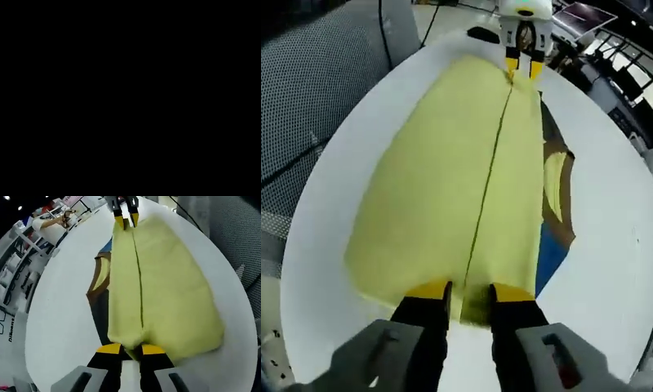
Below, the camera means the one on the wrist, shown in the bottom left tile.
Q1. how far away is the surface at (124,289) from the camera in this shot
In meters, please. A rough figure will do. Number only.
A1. 0.17

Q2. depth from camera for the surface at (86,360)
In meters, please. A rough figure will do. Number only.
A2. 0.14

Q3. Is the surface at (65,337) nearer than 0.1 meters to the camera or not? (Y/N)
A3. N

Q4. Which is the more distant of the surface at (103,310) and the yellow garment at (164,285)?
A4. surface at (103,310)

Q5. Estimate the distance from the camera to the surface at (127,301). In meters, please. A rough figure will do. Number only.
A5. 0.16

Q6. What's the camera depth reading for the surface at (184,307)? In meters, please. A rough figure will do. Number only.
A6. 0.12

